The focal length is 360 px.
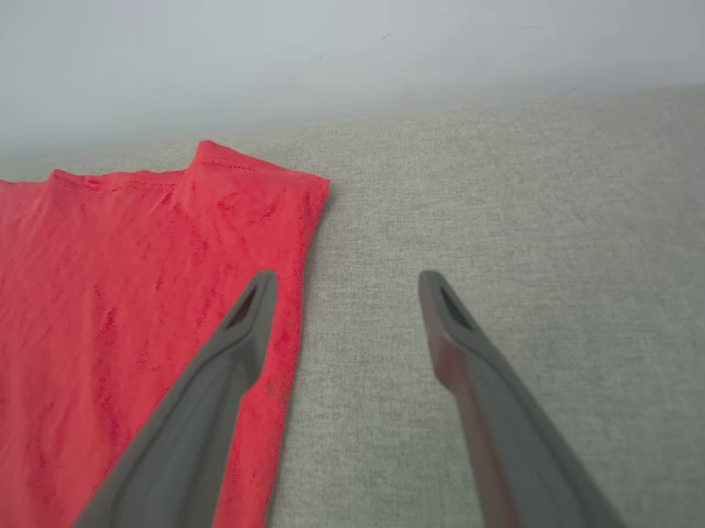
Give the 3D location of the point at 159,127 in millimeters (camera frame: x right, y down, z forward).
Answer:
(-258, -184, 467)

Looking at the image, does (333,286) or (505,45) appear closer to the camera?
(333,286)

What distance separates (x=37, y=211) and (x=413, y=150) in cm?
29.9

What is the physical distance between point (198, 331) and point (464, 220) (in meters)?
0.16

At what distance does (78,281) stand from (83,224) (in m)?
0.05

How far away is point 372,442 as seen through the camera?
0.16 metres

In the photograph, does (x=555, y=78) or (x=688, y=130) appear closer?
(x=688, y=130)

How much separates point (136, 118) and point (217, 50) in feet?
0.54

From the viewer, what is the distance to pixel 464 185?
218 mm

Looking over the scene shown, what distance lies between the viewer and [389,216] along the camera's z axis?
0.701ft

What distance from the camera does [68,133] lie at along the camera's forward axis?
480mm

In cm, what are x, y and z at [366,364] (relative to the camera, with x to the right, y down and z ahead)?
(0.6, 4.8, 17.3)

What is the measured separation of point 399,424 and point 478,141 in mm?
182

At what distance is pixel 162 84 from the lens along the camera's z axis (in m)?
0.41

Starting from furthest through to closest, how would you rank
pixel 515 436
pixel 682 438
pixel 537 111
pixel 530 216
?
pixel 537 111 > pixel 530 216 > pixel 682 438 > pixel 515 436

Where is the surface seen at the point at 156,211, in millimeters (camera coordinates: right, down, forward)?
(-139, -37, 249)

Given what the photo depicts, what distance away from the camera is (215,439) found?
2.52 inches

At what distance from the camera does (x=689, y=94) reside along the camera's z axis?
0.782ft

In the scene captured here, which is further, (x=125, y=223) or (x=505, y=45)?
(x=505, y=45)

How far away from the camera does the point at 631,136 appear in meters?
0.22

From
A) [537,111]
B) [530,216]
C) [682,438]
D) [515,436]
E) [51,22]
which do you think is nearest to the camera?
[515,436]

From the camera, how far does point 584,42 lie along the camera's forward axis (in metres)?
0.35

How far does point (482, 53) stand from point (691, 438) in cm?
36.8
